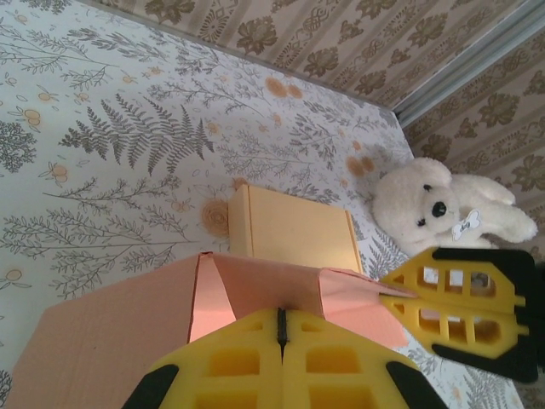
* **distance from the small tan cardboard carton at (x=294, y=230) to the spot at pixel (x=1, y=257):** 25 centimetres
* **the white plush dog at (x=434, y=209) or the spot at pixel (x=120, y=61) nearer camera:** The spot at pixel (x=120, y=61)
* **farther item, the spot at pixel (x=391, y=166) vs the small tan cardboard carton at (x=294, y=230):** The spot at pixel (x=391, y=166)
* **true distance the spot at pixel (x=526, y=185) to the white plush dog at (x=434, y=209):** 27 centimetres
